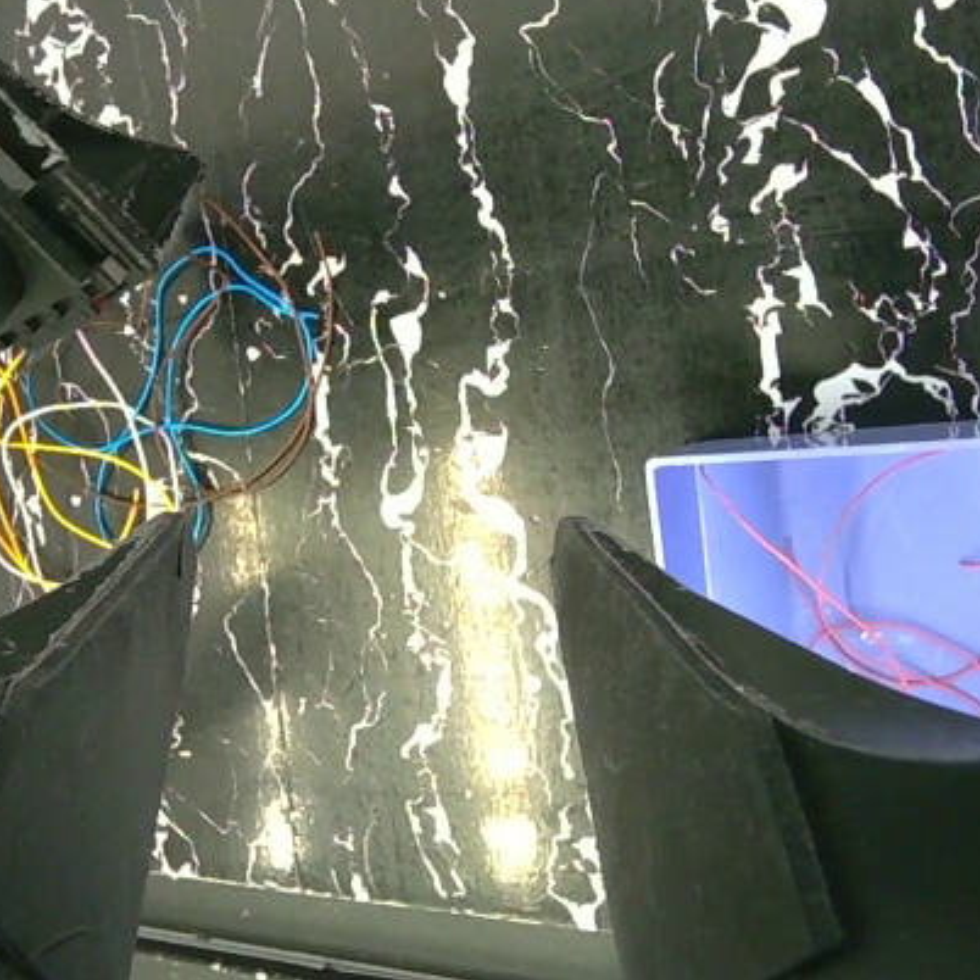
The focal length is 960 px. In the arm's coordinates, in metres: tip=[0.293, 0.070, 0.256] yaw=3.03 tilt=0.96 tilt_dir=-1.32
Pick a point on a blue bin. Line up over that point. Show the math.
Blue bin: at (966, 566)
Where the gripper would land: (669, 458)
Error right in the image ≈ 0.099 m
Error up in the image ≈ -0.035 m
Image right, in the arm's axes = (cos(yaw), sin(yaw)) = (cos(3.03), sin(3.03)) = (-0.994, 0.111)
Image up, in the arm's axes = (-sin(yaw), cos(yaw)) = (-0.111, -0.994)
Move = error right · image right + error up · image up = 0.099 · (-0.994, 0.111) + (-0.035) · (-0.111, -0.994) = (-0.095, 0.046) m
Target = tip + move = (0.293, 0.070) + (-0.095, 0.046) = (0.198, 0.116) m
Distance to move = √((-0.095)² + 0.046²) = 0.106 m
Lined up before the move (within 0.02 m)? 0.106 ≥ 0.02, so no
